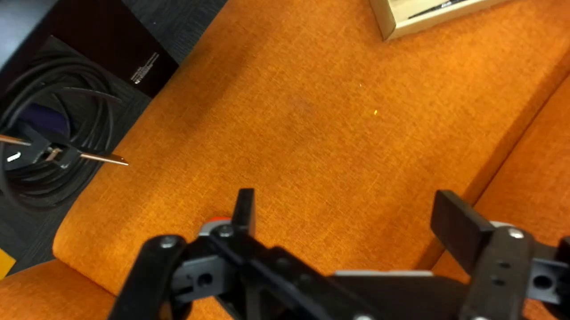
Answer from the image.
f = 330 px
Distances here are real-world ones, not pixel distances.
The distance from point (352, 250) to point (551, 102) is 15.2 inches.
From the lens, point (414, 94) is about 20.6 inches away.
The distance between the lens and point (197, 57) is 20.9 inches.
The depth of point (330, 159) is 20.4 inches.
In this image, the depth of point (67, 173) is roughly 13.4 inches.
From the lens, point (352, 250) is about 20.1 inches away.
